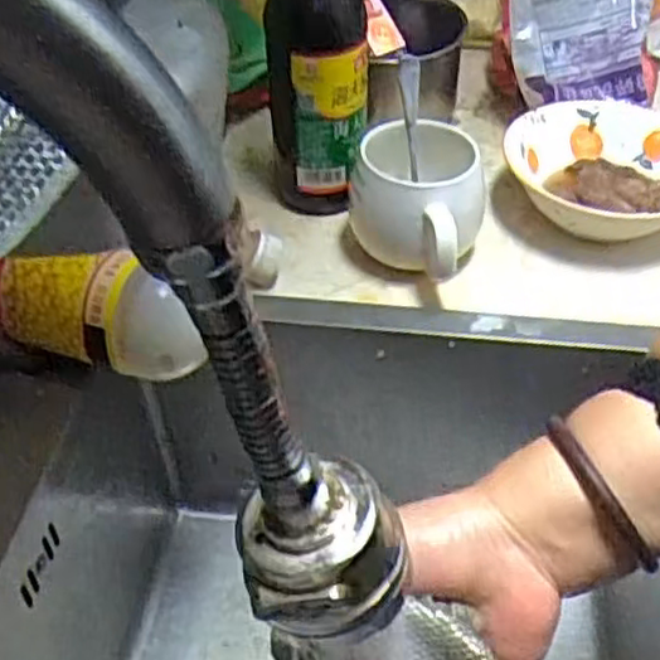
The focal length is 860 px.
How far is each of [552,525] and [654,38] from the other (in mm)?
577

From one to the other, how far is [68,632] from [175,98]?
0.417 meters

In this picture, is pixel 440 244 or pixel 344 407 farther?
pixel 344 407

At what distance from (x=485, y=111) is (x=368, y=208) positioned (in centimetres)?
24.0

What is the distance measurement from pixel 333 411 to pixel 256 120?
0.851ft

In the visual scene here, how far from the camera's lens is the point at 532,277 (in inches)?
23.78

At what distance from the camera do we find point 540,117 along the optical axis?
63.9 cm

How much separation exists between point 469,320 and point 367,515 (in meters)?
0.300

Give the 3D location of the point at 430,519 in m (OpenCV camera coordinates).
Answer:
(0.042, 0.080, 0.360)

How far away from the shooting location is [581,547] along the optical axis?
0.348m

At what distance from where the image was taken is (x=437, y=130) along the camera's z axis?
57.8cm

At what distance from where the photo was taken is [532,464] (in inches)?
14.30

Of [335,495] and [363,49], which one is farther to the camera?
[363,49]

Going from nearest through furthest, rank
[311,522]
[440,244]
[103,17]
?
[103,17] < [311,522] < [440,244]

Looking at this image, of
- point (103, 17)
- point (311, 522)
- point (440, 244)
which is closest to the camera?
point (103, 17)

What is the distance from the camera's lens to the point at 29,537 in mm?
472

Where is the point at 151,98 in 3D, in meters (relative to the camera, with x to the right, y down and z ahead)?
(-0.033, -0.042, 0.162)

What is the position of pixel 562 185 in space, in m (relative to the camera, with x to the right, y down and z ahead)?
(0.173, -0.107, 0.629)

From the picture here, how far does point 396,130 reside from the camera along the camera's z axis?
56.7 centimetres

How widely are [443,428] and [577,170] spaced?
222mm

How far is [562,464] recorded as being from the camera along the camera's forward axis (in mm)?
352

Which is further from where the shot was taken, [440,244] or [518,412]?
[518,412]

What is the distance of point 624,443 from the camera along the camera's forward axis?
347 millimetres
